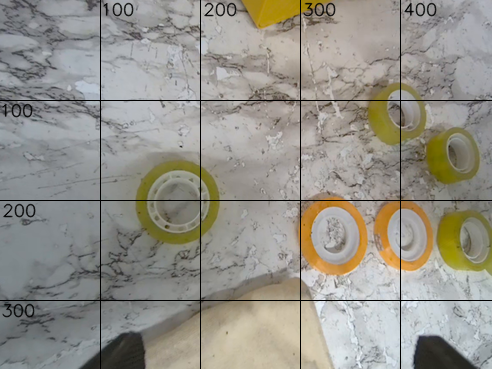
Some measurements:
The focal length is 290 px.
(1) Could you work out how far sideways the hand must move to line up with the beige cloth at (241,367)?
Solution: left 2 cm
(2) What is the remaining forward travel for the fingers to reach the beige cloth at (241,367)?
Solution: 5 cm
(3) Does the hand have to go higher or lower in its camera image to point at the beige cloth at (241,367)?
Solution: down
